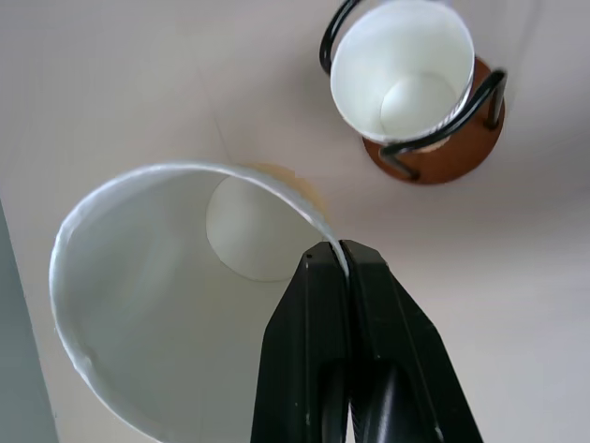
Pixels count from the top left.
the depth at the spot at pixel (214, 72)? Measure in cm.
38.1 centimetres

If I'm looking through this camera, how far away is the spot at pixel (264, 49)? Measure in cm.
35.2 centimetres

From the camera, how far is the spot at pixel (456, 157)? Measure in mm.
282 millimetres

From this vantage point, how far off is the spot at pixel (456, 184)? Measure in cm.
29.3 centimetres

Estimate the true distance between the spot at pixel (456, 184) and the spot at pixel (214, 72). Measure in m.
0.261 metres

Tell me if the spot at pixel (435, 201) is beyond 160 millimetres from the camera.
yes

